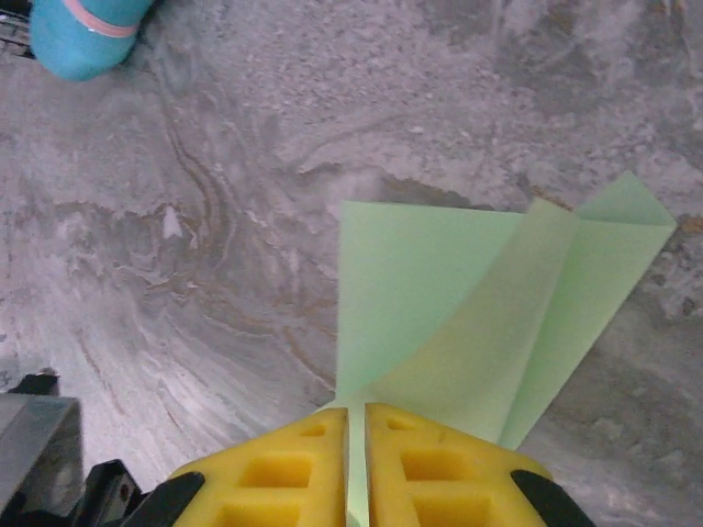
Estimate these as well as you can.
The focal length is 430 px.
Pick the nearer of the tabletop at pixel (220, 220) and the point at (275, 150).
=> Looks like the point at (275, 150).
Pick the nearer of the point at (676, 161) and the teal tube at pixel (82, 38).
=> Looks like the point at (676, 161).
Pick the nearer of the point at (182, 269) and the point at (582, 134).
=> Looks like the point at (582, 134).
Pick the nearer of the point at (481, 312) and the point at (24, 340).
=> Looks like the point at (481, 312).
What depth does the camera see the point at (431, 149) at?
=> Its depth is about 11.7cm.
How far does the tabletop at pixel (220, 220) sit from the teal tube at pixel (82, 38)?
=> It's about 12.6cm.
Measure the straight-line distance from the point at (24, 340) to the point at (275, 150).
=> approx 58.1cm
